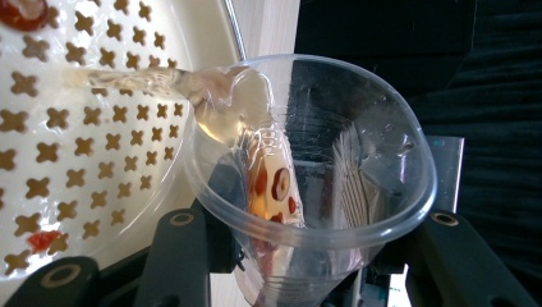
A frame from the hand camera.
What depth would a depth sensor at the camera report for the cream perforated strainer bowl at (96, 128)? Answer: The range from the camera to the cream perforated strainer bowl at (96, 128) is 0.3 feet.
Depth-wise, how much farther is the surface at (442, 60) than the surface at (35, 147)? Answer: Depth-wise, the surface at (442, 60) exceeds the surface at (35, 147) by 4.7 feet.
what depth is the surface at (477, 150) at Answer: The distance from the camera to the surface at (477, 150) is 6.8 feet.
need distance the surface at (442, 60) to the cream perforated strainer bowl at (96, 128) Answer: The real-world distance between the surface at (442, 60) and the cream perforated strainer bowl at (96, 128) is approximately 5.9 feet.
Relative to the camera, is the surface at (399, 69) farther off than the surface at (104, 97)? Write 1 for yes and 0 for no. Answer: 1
